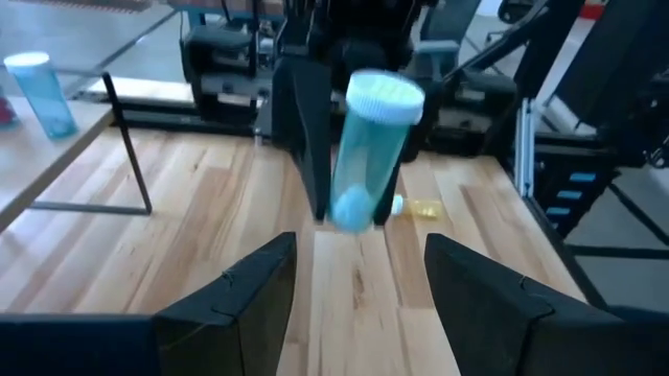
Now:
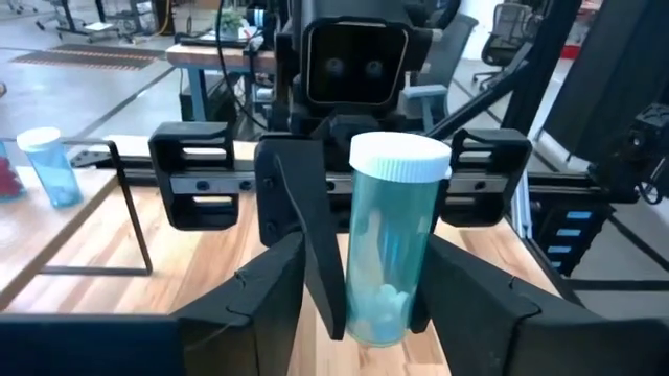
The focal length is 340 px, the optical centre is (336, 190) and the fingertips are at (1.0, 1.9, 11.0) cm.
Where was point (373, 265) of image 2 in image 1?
[356, 171]
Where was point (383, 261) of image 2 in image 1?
[364, 170]
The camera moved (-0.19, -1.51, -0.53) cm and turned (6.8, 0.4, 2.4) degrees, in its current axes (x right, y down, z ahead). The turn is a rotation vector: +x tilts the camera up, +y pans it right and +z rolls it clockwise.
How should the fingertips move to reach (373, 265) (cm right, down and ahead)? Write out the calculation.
Same point in image 1: (356, 171)
Lens distortion: small
Corrected for the turn = (356, 171) rotated by (-6.8, -0.4, -2.4) degrees = (354, 211)
Parallax in y = 211 - 265 = -54 px
Pixels from centre = 211 - 190 = 21 px
Depth = (focal length * move down - pixels from centre * move ahead) / parallax = (340 * (-1.51) - 21 * (-0.53)) / (-54) = (-513.4 - (-11.13)) / (-54) = -502.27 / (-54) = 9.3 cm
Right of the camera = (x - centre x) * depth / focal length = (373 - 336) * 9.3 / 340 = 1.0 cm
Down from the camera = (y - centre y) * depth / focal length = (265 - 190) * 9.3 / 340 = 2.1 cm
Offset = (right, down, depth) - fingertips = (1.0, 2.1, 9.3) - (1.0, 1.9, 11.0) = (0.0, 0.2, -1.7) cm
Between the fingers? yes
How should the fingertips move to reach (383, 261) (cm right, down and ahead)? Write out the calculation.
Same point in image 1: (364, 170)
Lens distortion: small
Corrected for the turn = (364, 170) rotated by (-6.8, -0.4, -2.4) degrees = (362, 209)
Parallax in y = 209 - 261 = -52 px
Pixels from centre = 209 - 190 = 19 px
Depth = (focal length * move down - pixels from centre * move ahead) / parallax = (340 * (-1.51) - 19 * (-0.53)) / (-52) = (-513.4 - (-10.07)) / (-52) = -503.33 / (-52) = 9.7 cm
Right of the camera = (x - centre x) * depth / focal length = (383 - 336) * 9.7 / 340 = 1.3 cm
Down from the camera = (y - centre y) * depth / focal length = (261 - 190) * 9.7 / 340 = 2.0 cm
Offset = (right, down, depth) - fingertips = (1.3, 2.0, 9.7) - (1.0, 1.9, 11.0) = (0.3, 0.1, -1.3) cm
Between the fingers? yes
